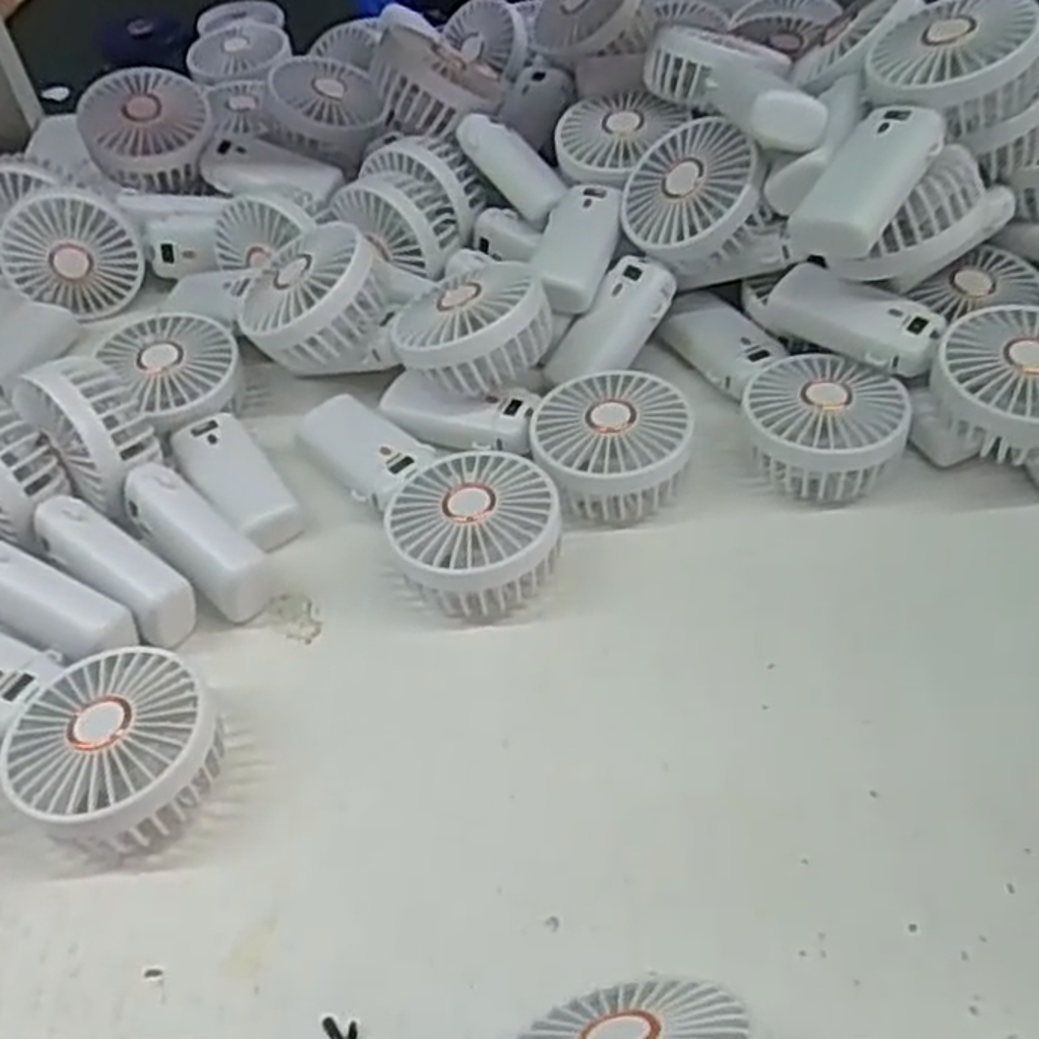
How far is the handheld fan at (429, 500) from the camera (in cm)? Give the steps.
Endpoints: (335, 396), (505, 616)
Physical size ≈ 14.9 cm
Apparent size = √((505 - 335)² + (616 - 396)²) = 278 px
Focal length ≈ 1040 px
Distance from the camera = focal length · physical size / apparent size = 1040 · 14.9 / 278 = 55.7 cm
